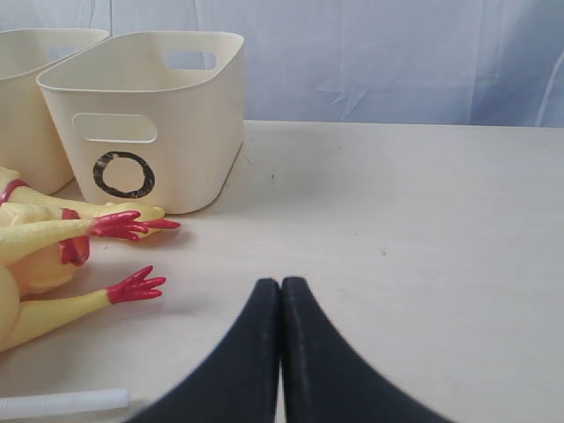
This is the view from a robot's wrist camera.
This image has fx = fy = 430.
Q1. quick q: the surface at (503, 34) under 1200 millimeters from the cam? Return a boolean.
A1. true

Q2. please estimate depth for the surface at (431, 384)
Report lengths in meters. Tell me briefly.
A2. The surface at (431, 384) lies at roughly 0.303 meters from the camera.

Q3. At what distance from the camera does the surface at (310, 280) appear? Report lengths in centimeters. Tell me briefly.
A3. The camera sees the surface at (310, 280) at a depth of 39.0 centimeters.

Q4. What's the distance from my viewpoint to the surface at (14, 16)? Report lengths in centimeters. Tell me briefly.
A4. The surface at (14, 16) is at a depth of 83.2 centimeters.

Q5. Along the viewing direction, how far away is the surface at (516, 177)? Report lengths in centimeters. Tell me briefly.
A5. From where the picture was taken, the surface at (516, 177) is about 53.3 centimeters away.

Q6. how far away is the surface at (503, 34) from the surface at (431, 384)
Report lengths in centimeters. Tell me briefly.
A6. The 3D distance between the surface at (431, 384) and the surface at (503, 34) comes to 58.9 centimeters.

